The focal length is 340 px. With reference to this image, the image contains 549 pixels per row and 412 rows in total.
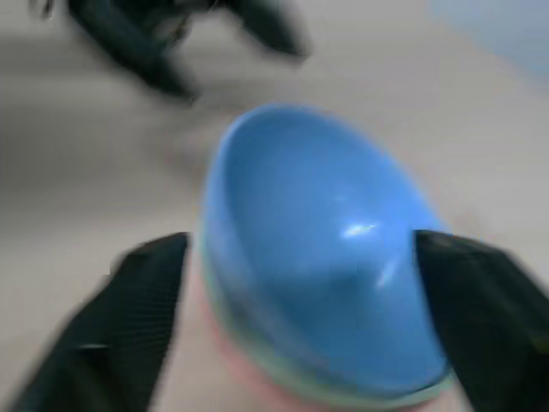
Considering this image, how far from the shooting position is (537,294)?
63 millimetres

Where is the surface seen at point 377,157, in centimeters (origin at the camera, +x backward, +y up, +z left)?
(-21.6, 3.1, -6.9)

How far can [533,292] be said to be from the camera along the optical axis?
63mm

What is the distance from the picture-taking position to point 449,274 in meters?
0.077

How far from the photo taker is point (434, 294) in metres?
0.085

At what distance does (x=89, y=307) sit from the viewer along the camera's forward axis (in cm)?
6.6

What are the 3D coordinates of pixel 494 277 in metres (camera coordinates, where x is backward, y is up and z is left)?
(-0.067, -0.014, -0.045)

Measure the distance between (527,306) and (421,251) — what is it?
0.033m

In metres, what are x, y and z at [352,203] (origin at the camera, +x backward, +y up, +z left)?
(-0.213, 0.001, -0.052)

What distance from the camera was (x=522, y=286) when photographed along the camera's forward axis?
0.064 m

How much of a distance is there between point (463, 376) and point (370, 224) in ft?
0.466

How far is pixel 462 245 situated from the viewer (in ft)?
0.259

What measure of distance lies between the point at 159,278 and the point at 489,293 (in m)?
0.068

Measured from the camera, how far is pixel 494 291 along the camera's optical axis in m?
0.064

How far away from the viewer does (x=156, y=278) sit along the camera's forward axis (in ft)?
0.248

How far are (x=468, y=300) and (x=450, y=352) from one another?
0.016 meters
